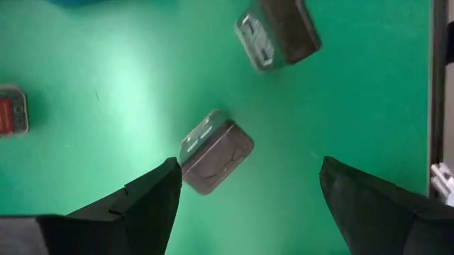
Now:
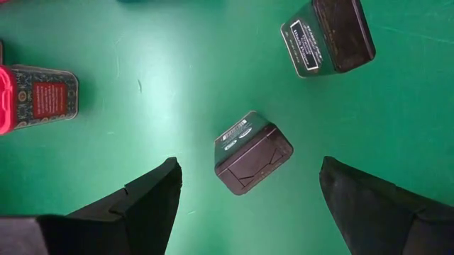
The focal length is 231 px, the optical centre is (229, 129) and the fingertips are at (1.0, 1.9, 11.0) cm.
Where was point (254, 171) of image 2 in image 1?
[217, 169]
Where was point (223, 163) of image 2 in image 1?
[185, 164]
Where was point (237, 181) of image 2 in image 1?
[202, 181]
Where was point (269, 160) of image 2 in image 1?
[231, 156]
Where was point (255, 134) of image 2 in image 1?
[214, 133]
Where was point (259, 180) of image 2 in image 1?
[223, 178]
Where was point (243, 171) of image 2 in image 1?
[207, 171]
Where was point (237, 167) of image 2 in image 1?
[201, 167]
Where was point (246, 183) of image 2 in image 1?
[211, 182]
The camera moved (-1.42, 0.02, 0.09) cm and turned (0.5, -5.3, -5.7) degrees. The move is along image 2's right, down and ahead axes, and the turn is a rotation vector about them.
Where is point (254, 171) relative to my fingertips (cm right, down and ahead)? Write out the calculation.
In image 1: (217, 169)
Lens distortion: small
Corrected for the turn = (217, 169) rotated by (-0.5, 5.3, 5.7) degrees = (234, 171)
Shift in x = 234 − 254 = -20 px
Pixels from centre = 234 − 229 = 5 px
Depth = (focal length × move right − pixels from centre × move ahead) / shift = (231 × (-1.42) − 5 × 0.09) / (-20) = (-328.02 − 0.45) / (-20) = -328.47 / (-20) = 16.4 cm
Right of the camera = (x − centre x) × depth / focal length = (254 − 229) × 16.4 / 231 = 1.8 cm
Down from the camera = (y − centre y) × depth / focal length = (171 − 129) × 16.4 / 231 = 3.0 cm
Offset = (right, down, depth) − fingertips = (1.8, 3.0, 16.4) − (1.0, 1.9, 11.0) = (0.8, 1.1, 5.4) cm
Between the fingers? no
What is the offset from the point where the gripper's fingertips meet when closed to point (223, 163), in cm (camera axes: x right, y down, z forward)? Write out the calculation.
In image 1: (185, 164)
Lens distortion: small
Corrected for the turn = (185, 164) rotated by (-0.5, 5.3, 5.7) degrees = (203, 162)
Shift in x = 203 − 223 = -20 px
Pixels from centre = 203 − 229 = -26 px
Depth = (focal length × move right − pixels from centre × move ahead) / shift = (231 × (-1.42) − (-26) × 0.09) / (-20) = (-328.02 − (-2.34)) / (-20) = -325.68 / (-20) = 16.3 cm
Right of the camera = (x − centre x) × depth / focal length = (223 − 229) × 16.3 / 231 = -0.4 cm
Down from the camera = (y − centre y) × depth / focal length = (163 − 129) × 16.3 / 231 = 2.4 cm
Offset = (right, down, depth) − fingertips = (-0.4, 2.4, 16.3) − (1.0, 1.9, 11.0) = (-1.4, 0.5, 5.3) cm
Between the fingers? no
